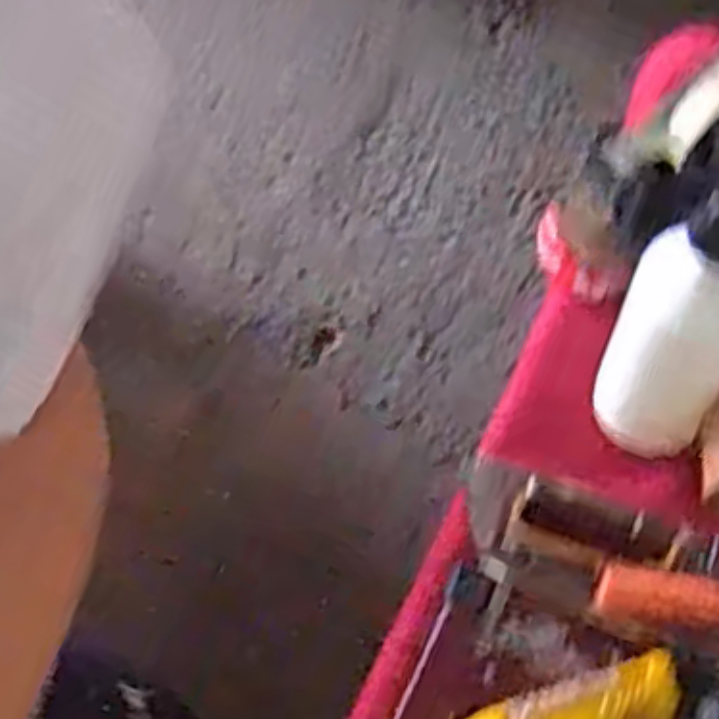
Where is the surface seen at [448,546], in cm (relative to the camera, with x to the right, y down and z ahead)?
(5.1, 10.7, 64.4)

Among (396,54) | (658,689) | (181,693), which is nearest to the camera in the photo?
(658,689)

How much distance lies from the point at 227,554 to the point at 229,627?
0.147 ft

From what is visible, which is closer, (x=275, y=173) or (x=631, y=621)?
(x=631, y=621)

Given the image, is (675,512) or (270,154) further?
(270,154)

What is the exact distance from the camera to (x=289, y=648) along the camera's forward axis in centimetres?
69.6

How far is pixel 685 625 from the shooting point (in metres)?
0.60

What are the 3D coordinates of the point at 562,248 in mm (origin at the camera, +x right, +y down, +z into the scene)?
(129, -70, 720)

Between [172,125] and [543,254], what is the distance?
41.83 inches

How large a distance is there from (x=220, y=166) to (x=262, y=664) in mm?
1138

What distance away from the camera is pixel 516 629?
615 millimetres

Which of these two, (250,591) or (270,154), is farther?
(270,154)

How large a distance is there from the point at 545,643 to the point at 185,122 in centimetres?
125.7

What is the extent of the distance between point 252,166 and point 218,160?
5.1 centimetres

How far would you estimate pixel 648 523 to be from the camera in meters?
0.63

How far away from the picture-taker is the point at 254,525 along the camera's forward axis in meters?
0.72

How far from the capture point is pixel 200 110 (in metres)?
1.76

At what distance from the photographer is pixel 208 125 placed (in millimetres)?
1756

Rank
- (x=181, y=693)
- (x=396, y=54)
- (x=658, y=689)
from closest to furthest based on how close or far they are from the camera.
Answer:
(x=658, y=689) < (x=181, y=693) < (x=396, y=54)

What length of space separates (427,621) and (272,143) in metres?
1.22

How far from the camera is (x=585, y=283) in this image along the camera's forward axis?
725 millimetres

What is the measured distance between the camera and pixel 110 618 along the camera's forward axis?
2.314 feet

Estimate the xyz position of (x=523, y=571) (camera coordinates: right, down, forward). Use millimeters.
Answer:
(92, 119, 630)
